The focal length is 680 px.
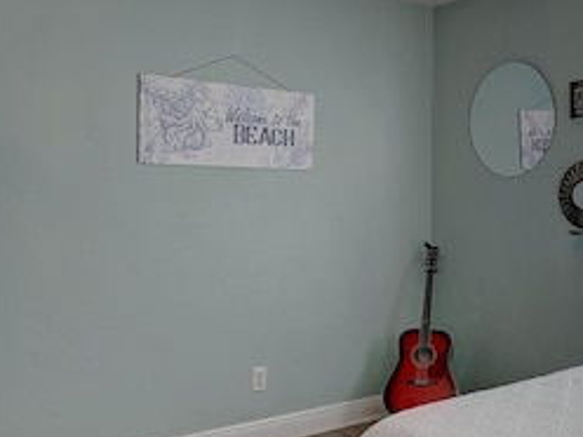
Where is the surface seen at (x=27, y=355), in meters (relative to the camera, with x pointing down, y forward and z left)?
(0.56, 3.05, 1.06)

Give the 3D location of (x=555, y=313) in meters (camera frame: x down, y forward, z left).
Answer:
(0.48, 3.25, -1.33)

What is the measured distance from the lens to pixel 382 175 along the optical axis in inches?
154

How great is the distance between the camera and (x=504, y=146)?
3.54 m

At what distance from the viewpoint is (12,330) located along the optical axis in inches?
119

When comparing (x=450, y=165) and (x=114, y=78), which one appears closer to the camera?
(x=114, y=78)

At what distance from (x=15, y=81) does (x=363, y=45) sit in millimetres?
1769

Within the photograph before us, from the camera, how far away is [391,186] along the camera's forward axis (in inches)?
156

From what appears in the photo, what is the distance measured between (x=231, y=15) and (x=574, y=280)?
6.97 feet

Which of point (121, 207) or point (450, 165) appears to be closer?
point (121, 207)

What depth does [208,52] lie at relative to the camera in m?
3.36

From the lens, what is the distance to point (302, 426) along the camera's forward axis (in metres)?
3.68

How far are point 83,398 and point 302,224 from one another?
1.31 m

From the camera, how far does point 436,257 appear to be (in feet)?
13.0

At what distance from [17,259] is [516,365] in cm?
242

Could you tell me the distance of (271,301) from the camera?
3606 mm

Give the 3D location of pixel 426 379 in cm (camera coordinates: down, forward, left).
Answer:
(87, 364, -75)

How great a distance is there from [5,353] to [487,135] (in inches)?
99.5

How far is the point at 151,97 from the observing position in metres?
3.23

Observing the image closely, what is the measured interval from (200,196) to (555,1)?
201 cm
